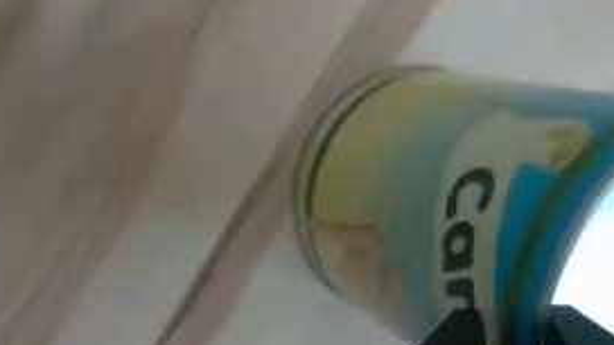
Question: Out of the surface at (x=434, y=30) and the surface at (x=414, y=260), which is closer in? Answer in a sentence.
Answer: Measured from the camera, the closer of the surface at (x=434, y=30) and the surface at (x=414, y=260) is the surface at (x=414, y=260).

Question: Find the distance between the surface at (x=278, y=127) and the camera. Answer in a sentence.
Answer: Looking through the camera, the surface at (x=278, y=127) is about 18.1 cm away.

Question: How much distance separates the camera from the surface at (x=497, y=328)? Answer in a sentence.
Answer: The surface at (x=497, y=328) has a depth from the camera of 10.3 cm.

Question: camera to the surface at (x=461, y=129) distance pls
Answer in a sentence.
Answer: From the lens, the surface at (x=461, y=129) is about 13.1 cm away.

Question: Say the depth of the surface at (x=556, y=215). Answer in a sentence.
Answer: The surface at (x=556, y=215) appears at a camera distance of 9.9 cm.

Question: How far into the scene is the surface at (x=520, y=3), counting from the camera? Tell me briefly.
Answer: The surface at (x=520, y=3) is at a depth of 19.9 cm.

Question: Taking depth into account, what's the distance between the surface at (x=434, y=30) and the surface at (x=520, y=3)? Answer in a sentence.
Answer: Going straight from the surface at (x=434, y=30) to the surface at (x=520, y=3) covers 2.8 cm.

